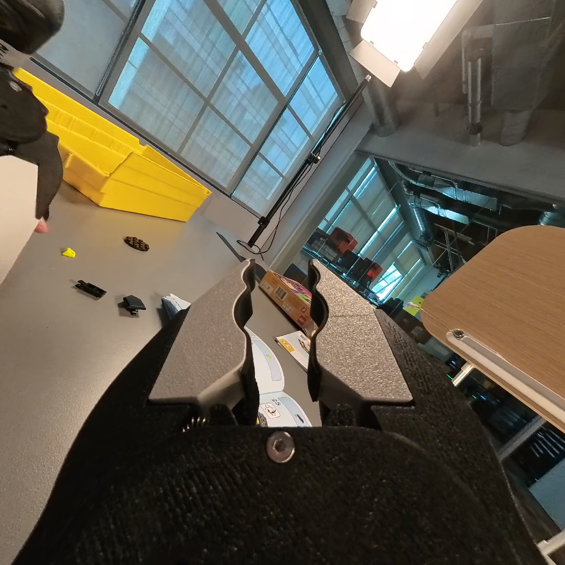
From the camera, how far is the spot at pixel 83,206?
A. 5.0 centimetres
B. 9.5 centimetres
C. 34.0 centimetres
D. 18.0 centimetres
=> C
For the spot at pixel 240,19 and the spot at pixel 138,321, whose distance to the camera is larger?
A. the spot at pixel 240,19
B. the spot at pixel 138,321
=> A
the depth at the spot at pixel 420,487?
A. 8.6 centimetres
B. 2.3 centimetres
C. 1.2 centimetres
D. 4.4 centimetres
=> D
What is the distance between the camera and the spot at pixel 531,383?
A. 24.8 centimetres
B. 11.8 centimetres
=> A
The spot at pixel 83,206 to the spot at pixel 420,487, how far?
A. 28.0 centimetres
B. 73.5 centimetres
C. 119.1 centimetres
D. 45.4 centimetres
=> D
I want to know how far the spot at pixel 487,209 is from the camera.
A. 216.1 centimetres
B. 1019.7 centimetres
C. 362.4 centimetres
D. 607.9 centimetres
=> C
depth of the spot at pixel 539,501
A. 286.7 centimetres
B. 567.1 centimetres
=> A
